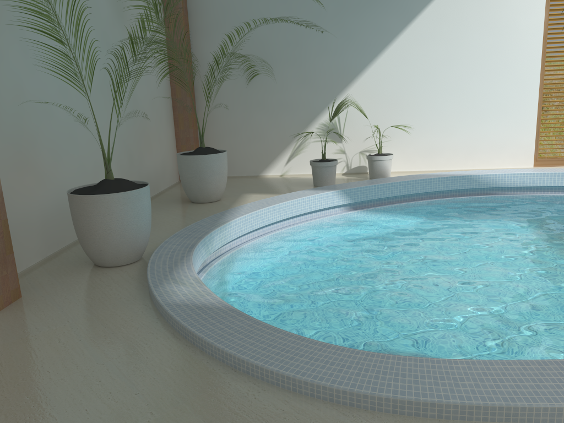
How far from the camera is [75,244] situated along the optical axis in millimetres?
4802

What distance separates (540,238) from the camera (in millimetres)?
5141

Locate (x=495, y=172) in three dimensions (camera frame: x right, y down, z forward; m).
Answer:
(3.13, -0.57, 7.15)

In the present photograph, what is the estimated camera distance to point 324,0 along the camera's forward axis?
7.51m

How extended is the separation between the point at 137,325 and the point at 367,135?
5.76 m

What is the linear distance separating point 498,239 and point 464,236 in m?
0.34

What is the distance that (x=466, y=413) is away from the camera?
2.00 meters

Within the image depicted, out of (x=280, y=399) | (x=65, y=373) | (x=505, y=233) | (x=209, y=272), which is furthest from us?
(x=505, y=233)

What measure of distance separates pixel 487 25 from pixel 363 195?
3336 mm

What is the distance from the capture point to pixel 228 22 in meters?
7.73

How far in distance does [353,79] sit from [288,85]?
1037mm

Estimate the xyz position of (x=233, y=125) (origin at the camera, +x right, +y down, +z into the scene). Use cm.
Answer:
(-80, -143, 810)

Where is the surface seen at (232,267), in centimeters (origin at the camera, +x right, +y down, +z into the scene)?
(-48, 54, 470)

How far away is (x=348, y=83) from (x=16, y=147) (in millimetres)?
5184

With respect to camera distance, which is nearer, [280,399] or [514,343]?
[280,399]

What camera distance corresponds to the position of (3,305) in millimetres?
3342

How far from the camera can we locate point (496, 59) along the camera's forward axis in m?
7.45

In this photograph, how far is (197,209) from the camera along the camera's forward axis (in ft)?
20.0

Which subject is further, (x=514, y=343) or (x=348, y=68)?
(x=348, y=68)

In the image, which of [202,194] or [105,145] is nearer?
[105,145]

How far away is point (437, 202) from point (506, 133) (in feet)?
6.13

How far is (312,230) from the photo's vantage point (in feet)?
19.1

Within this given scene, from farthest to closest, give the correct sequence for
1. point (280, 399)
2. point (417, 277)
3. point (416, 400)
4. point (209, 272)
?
point (209, 272) → point (417, 277) → point (280, 399) → point (416, 400)
